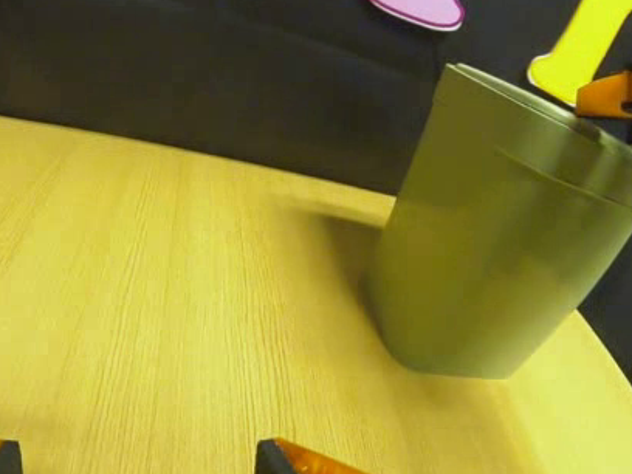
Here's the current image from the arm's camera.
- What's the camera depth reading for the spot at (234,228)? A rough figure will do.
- 613 mm
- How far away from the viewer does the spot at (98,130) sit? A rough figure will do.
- 677 mm
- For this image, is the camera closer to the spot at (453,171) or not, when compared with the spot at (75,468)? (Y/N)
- N
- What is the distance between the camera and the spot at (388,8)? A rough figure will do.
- 596 mm
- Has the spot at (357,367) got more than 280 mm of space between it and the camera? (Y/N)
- Y
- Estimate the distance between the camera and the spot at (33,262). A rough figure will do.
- 413 mm
